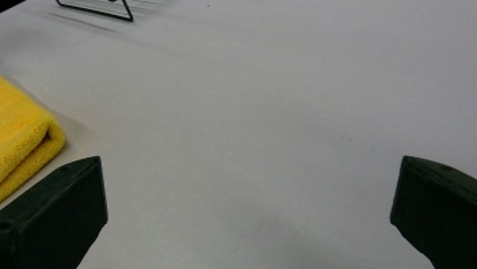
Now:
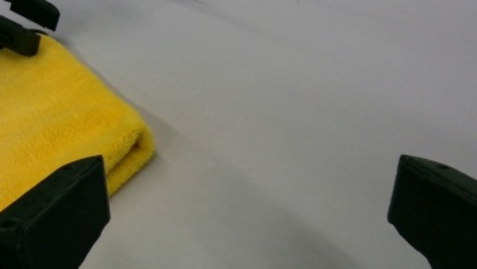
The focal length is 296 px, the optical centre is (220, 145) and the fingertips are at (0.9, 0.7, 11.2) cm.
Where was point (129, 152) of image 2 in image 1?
[41, 142]
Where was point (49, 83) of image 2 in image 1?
out of view
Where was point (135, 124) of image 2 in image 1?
[44, 119]
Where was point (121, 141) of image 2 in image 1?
[32, 132]
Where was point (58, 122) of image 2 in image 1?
out of view
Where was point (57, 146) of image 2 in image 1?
out of view
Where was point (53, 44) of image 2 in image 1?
out of view
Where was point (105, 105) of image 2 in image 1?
[27, 112]
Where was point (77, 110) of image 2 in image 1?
[6, 119]
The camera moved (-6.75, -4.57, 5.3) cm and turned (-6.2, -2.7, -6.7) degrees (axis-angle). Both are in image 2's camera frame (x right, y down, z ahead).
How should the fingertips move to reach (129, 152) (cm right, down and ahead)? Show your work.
Match in image 1: (41, 142)
Lens distortion: small
Corrected for the turn = (41, 142) rotated by (6.2, 2.7, 6.7) degrees = (61, 91)
Parallax in x = 61 - 129 = -68 px
Pixels from centre = 61 - 220 = -159 px
Depth = (focal length · move right - pixels from centre · move ahead) / parallax = (296 · (-6.75) - (-159) · 5.3) / (-68) = (-1998 - (-842.7)) / (-68) = -1155.3 / (-68) = 17.0 cm
Right of the camera = (x - centre x) · depth / focal length = (129 - 220) · 17.0 / 296 = -5.2 cm
Down from the camera = (y - centre y) · depth / focal length = (152 - 145) · 17.0 / 296 = 0.4 cm
Offset = (right, down, depth) - fingertips = (-5.2, 0.4, 17.0) - (0.9, 0.7, 11.2) = (-6.1, -0.3, 5.8) cm
Between the fingers? no
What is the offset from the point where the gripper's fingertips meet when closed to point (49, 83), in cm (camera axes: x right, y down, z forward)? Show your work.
Match in image 1: out of view, so can't triangulate
Depth by eye ≈ 23.4 cm
Right of the camera = (x - centre x) · depth / focal length = (49 - 220) · 23.4 / 296 = -13.5 cm
Down from the camera = (y - centre y) · depth / focal length = (83 - 145) · 23.4 / 296 = -4.9 cm
Offset = (right, down, depth) - fingertips = (-13.5, -4.9, 23.4) - (0.9, 0.7, 11.2) = (-14.4, -5.6, 12.2) cm
Between the fingers? no
